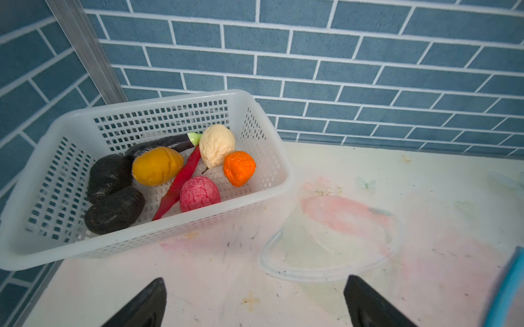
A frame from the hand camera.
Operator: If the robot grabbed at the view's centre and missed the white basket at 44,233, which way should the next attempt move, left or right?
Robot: Left.
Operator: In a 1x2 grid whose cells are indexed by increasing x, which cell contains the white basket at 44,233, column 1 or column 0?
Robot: Column 0.
